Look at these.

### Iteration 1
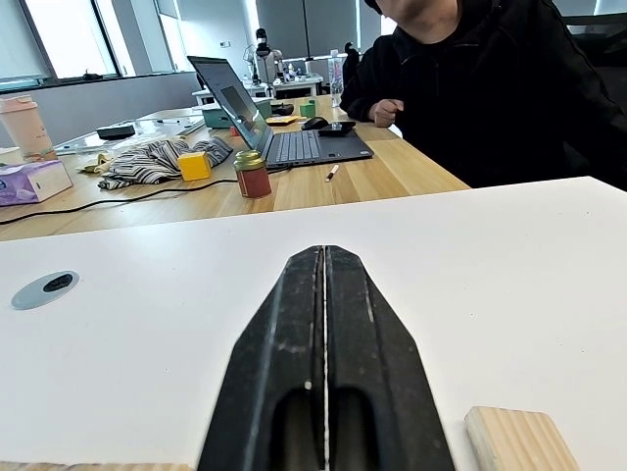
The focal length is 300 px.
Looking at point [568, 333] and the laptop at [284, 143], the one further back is the laptop at [284, 143].
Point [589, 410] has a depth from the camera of 0.16 m.
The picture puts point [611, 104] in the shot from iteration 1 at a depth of 0.58 m.

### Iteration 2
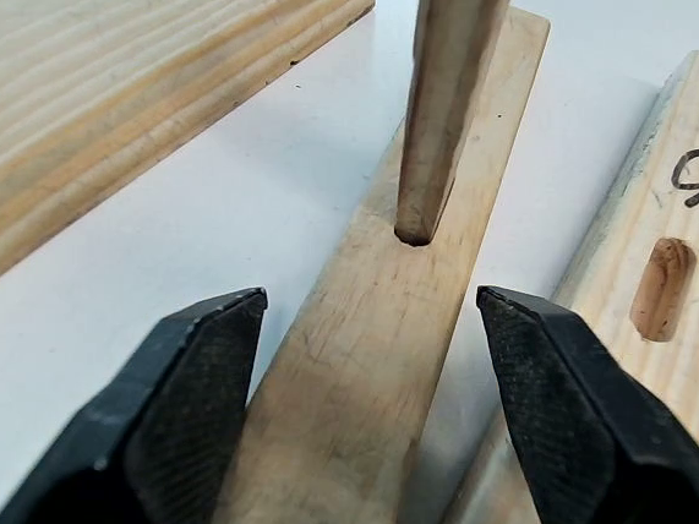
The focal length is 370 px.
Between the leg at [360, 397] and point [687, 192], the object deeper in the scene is point [687, 192].
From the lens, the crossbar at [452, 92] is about 0.07 m away.
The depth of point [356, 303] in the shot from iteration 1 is 0.07 m.

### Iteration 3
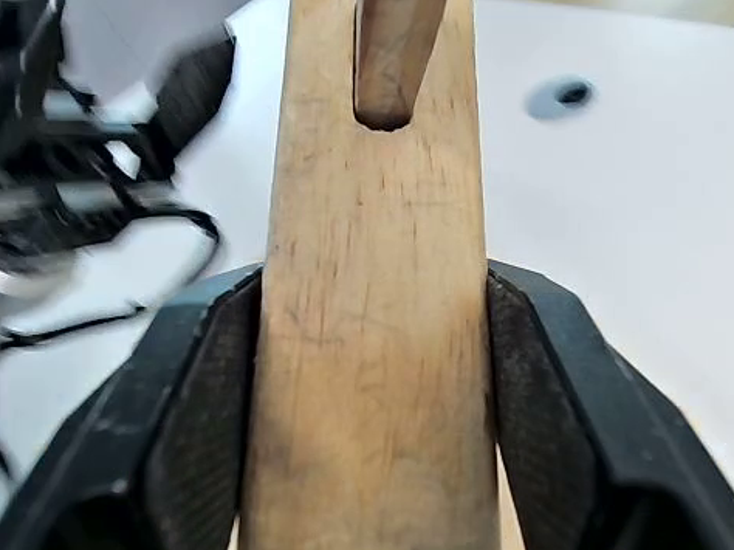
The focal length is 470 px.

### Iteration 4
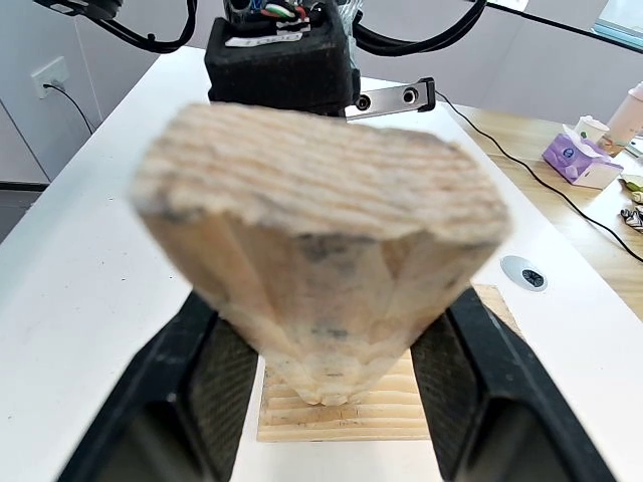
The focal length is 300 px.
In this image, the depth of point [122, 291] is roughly 0.26 m.
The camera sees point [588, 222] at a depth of 0.51 m.
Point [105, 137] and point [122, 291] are 0.29 m apart.
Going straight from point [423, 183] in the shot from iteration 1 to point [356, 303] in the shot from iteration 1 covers 0.50 m.

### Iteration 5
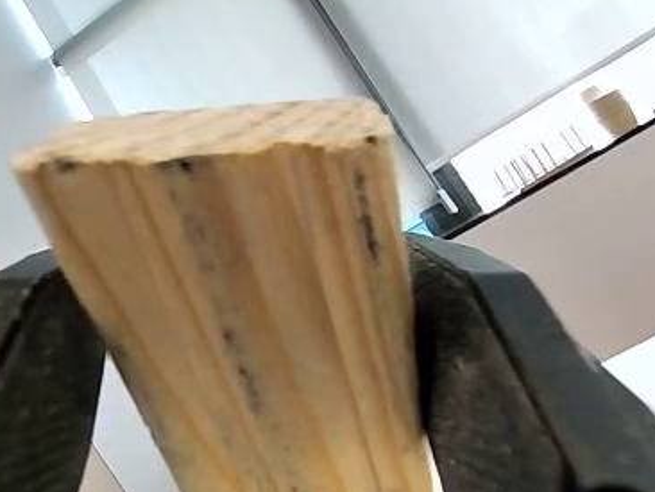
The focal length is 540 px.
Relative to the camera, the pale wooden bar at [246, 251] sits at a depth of 0.06 m.

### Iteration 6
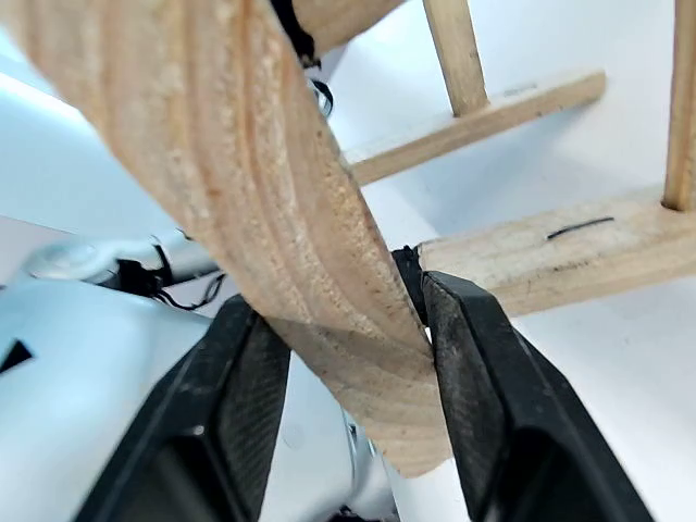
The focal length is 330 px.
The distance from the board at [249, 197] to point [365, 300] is 0.03 m.
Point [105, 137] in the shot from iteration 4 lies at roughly 0.43 m from the camera.
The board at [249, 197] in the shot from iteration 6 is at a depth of 0.06 m.
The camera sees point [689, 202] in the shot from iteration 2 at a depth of 0.12 m.
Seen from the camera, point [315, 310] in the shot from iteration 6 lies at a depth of 0.07 m.
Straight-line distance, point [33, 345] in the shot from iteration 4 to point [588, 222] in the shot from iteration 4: 0.71 m.
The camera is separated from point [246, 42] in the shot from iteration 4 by 0.11 m.
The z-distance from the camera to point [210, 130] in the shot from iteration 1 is 1.18 m.
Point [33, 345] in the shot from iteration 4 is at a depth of 0.22 m.
